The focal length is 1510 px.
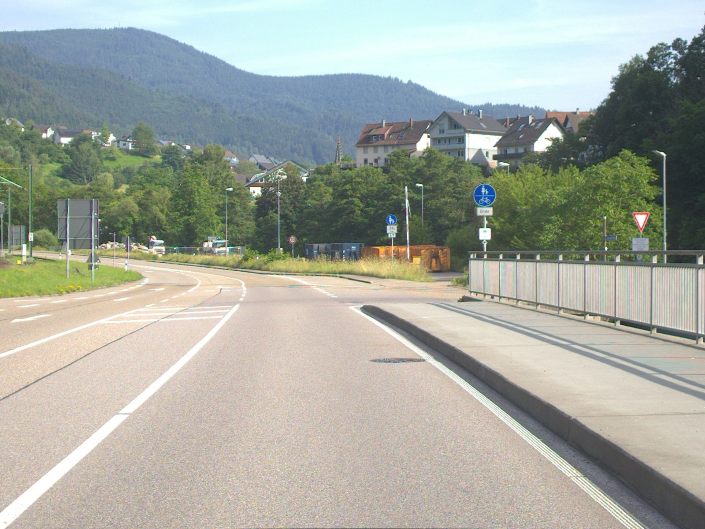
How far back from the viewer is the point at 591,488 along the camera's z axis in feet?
31.1

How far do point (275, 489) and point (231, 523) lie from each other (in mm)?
1194

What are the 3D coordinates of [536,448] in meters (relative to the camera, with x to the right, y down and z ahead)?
(1.39, 1.37, 11.38)

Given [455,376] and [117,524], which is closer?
[117,524]

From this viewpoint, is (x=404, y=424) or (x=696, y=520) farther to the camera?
(x=404, y=424)

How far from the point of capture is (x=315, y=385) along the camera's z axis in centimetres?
1667

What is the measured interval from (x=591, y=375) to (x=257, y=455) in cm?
550

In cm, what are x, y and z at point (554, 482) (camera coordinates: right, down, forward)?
(129, 139, 969)

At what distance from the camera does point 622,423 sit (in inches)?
451

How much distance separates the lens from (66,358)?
20578 mm

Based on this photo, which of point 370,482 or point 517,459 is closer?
point 370,482

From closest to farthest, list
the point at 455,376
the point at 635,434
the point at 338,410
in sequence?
the point at 635,434 < the point at 338,410 < the point at 455,376

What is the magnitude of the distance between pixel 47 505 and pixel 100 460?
184cm

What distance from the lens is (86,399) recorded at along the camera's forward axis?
15.1 meters

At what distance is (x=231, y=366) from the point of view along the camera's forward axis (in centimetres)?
1940

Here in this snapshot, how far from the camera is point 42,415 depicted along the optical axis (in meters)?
13.5

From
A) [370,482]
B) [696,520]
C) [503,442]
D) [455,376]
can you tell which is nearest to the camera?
[696,520]

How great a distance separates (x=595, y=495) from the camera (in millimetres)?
9144

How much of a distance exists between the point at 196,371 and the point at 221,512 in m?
9.85

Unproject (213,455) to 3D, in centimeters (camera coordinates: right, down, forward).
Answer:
(-101, 138, 1101)

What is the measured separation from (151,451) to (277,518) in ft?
9.59

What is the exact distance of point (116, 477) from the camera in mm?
9842

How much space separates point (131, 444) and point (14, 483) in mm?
2037
